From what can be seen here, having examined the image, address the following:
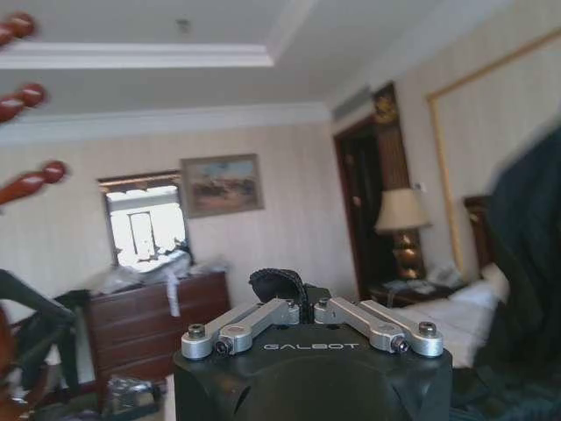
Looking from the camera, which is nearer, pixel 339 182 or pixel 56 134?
pixel 56 134

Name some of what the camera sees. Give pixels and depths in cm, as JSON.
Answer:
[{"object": "bedside lamp", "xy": [401, 216], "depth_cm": 266.2}]

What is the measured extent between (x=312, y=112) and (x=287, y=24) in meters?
1.684

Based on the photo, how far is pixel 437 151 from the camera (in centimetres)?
264.9

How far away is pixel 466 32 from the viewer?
2265 millimetres

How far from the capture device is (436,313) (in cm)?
171.7

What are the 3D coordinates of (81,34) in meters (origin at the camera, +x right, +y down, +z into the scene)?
(-1.289, -1.160, 2.194)

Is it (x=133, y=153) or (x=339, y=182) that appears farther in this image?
(x=339, y=182)

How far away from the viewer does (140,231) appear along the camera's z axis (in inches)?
129.98

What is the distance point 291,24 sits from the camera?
236.0 cm

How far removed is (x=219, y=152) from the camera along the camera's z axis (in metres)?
3.655

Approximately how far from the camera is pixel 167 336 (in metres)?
2.915

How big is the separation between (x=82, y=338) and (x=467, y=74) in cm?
351.7

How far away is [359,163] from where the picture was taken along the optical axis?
4013mm

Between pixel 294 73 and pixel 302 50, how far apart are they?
420 millimetres

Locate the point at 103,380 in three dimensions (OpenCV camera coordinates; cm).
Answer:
(-142.4, 131.6, 273.8)

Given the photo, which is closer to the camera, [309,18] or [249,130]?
[309,18]

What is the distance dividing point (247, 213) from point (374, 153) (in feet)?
5.006
